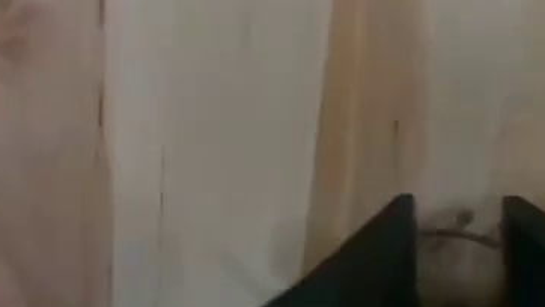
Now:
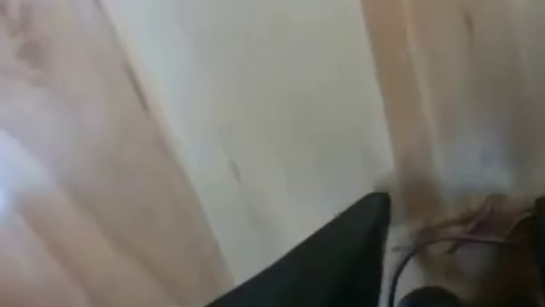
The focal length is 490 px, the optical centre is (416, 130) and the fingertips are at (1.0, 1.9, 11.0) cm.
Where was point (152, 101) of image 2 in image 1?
[107, 121]
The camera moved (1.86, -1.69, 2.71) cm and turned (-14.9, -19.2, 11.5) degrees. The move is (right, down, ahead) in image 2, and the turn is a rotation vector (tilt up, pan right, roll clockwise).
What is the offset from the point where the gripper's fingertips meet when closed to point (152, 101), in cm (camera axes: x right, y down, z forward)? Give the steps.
Same point in image 1: (107, 121)
Lens distortion: small
Corrected for the turn = (107, 121) rotated by (14.9, 19.2, -11.5) degrees = (290, 40)
Parallax in x = 290 - 152 = 138 px
Pixels from centre = 290 - 416 = -126 px
Depth = (focal length * move right - pixels from centre * move ahead) / parallax = (490 * 1.86 - (-126) * 2.71) / 138 = (911.4 - (-341.46)) / 138 = 1252.86 / 138 = 9.1 cm
Right of the camera = (x - centre x) * depth / focal length = (152 - 416) * 9.1 / 490 = -4.9 cm
Down from the camera = (y - centre y) * depth / focal length = (101 - 130) * 9.1 / 490 = -0.5 cm
Offset = (right, down, depth) - fingertips = (-4.9, -0.5, 9.1) - (1.0, 1.9, 11.0) = (-5.9, -2.4, -1.9) cm
Would the fingertips close on that exact spot? no
